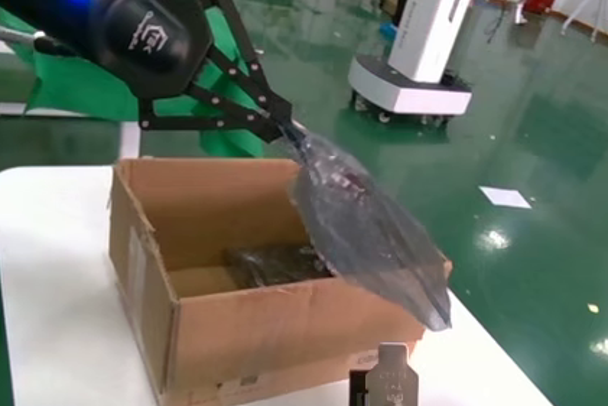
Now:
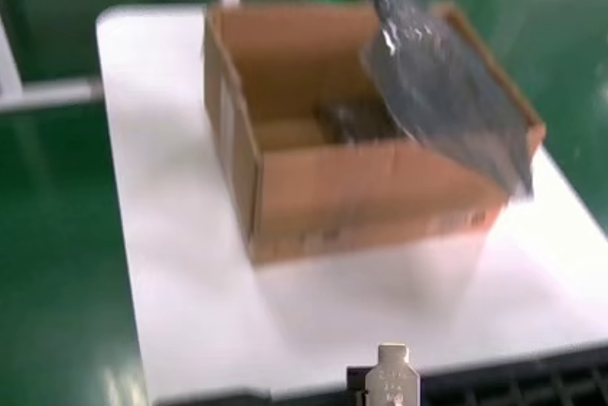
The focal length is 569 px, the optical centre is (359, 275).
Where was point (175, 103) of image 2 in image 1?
[76, 256]
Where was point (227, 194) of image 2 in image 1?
[134, 345]
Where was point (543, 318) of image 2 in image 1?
out of view
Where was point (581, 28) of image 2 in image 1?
[455, 184]
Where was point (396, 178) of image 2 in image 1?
[314, 316]
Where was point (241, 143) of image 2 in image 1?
[153, 289]
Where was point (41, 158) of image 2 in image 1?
out of view
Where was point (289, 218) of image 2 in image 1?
[205, 364]
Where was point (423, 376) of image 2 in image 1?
out of view
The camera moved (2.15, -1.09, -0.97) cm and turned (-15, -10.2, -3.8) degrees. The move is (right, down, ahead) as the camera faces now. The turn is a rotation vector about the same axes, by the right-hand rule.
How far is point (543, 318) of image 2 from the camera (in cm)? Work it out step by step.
Match in image 1: out of view, so can't triangulate
Depth by eye ≈ 65.7 cm
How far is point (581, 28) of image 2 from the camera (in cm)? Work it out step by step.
Match in image 1: (455, 184)
Lens distortion: small
With the camera's turn undone = (455, 184) rotated by (15, 10.2, 3.8) degrees = (589, 22)
Disparity in x = 589 - 581 = 8 px, too small to triangulate
Depth by eye ≈ 266.1 cm
